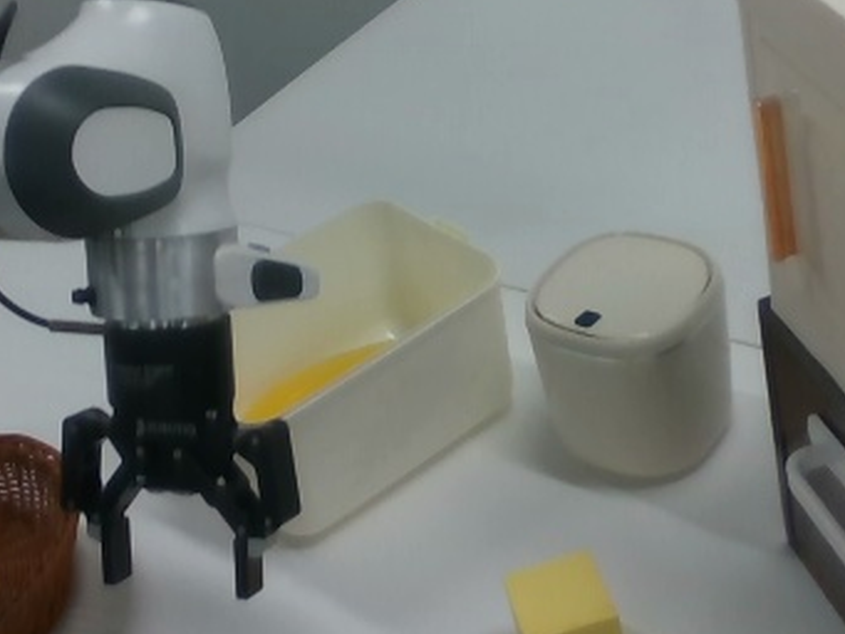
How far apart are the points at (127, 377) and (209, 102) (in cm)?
16.3
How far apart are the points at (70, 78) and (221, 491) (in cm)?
25.9
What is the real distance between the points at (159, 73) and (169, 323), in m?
0.143
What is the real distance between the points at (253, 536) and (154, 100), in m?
0.261
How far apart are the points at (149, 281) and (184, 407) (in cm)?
7.6
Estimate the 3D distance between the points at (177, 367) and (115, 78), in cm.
17.1
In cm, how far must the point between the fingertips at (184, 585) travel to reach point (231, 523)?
6.5
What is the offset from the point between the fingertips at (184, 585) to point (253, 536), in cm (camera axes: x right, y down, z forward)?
4.5, -3.6, -3.4
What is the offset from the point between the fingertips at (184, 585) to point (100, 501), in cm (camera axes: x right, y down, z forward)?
-5.1, -5.1, 0.0
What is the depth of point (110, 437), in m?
0.896
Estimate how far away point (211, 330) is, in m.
0.865
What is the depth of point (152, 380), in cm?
84.8
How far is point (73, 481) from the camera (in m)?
0.910
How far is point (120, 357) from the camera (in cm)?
85.5
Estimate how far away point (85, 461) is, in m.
0.910
